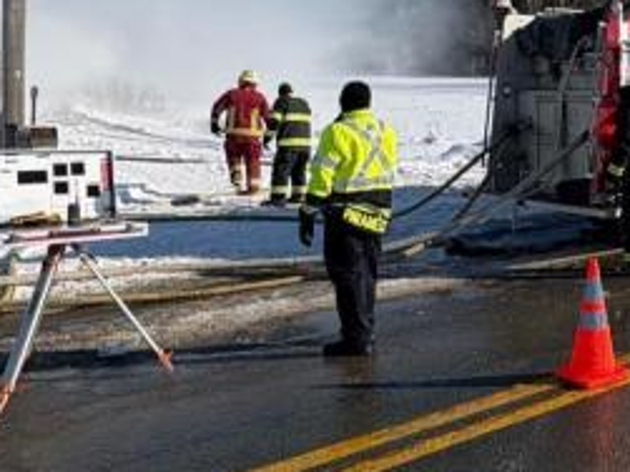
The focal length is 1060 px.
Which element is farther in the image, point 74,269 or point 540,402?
point 74,269

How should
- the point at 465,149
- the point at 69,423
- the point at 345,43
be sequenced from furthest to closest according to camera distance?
the point at 345,43
the point at 465,149
the point at 69,423

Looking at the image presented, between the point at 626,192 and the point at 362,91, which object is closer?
the point at 362,91

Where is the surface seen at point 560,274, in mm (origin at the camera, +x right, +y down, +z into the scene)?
(2012, 315, 8588)

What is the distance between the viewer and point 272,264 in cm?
915

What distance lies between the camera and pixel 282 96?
1412 centimetres

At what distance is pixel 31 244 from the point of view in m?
5.35

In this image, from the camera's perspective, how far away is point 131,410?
535 cm

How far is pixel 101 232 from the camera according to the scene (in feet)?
18.0

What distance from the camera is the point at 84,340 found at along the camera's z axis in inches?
270

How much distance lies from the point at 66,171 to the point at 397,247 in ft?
15.2

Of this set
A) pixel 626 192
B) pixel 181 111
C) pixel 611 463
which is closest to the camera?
pixel 611 463

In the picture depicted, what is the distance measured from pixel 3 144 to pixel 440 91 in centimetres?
3297

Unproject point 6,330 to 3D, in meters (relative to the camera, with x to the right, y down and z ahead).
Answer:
(-2.01, 0.60, 7.28)

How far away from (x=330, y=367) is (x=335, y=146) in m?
1.29

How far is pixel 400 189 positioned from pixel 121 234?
8799 millimetres

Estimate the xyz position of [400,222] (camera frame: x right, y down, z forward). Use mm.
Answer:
(944, -158, 11595)

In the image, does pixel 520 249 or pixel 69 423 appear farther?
pixel 520 249

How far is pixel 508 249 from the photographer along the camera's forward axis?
9943 millimetres

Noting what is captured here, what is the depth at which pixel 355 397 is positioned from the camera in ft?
17.8

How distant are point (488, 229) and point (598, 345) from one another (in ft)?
18.2

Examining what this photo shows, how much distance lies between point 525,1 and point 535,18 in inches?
2505

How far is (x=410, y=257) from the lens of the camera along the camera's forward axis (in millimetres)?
9661
